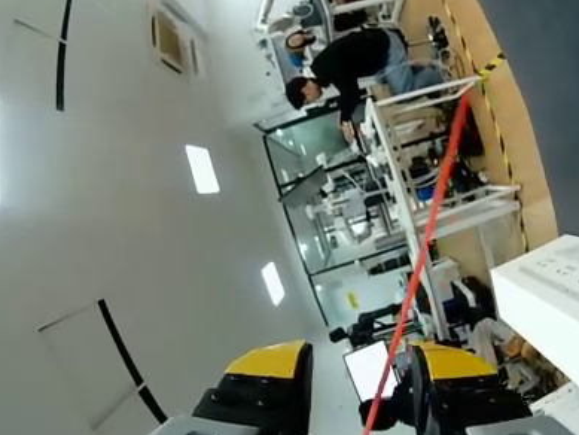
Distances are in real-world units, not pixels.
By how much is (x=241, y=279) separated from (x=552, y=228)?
11.422 feet

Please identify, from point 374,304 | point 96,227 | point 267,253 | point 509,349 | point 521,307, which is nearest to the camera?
point 521,307

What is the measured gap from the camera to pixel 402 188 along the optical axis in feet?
5.303

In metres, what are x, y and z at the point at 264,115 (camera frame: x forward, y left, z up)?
(4.676, 0.434, 1.553)

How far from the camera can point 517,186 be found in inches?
58.91

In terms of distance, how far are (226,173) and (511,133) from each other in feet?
12.351

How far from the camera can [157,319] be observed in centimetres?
224.5

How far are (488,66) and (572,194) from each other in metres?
1.646

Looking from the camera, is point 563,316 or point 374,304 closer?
point 563,316

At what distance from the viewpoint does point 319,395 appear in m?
3.922

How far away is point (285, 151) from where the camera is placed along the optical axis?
20.707 feet

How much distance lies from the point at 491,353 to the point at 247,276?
10.635 ft

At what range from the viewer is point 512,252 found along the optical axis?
1.822m

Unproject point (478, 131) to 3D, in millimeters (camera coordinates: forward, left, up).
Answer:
(1839, -1292, 608)

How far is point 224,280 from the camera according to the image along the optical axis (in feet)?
11.594

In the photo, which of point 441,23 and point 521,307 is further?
point 441,23

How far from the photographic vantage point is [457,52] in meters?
1.685
